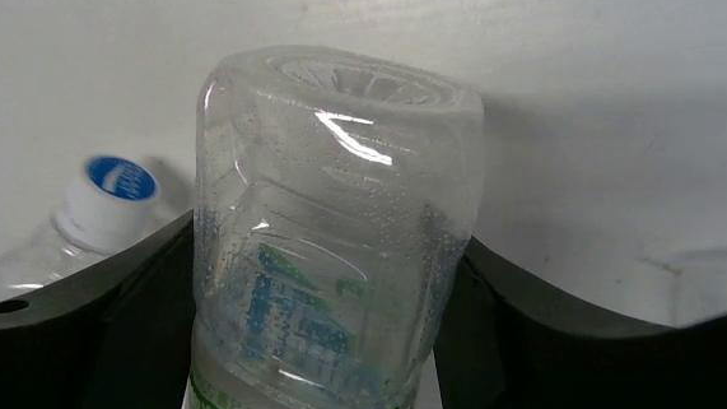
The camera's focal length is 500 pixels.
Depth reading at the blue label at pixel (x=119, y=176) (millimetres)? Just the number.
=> 174
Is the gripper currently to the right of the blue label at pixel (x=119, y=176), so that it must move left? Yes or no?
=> Yes
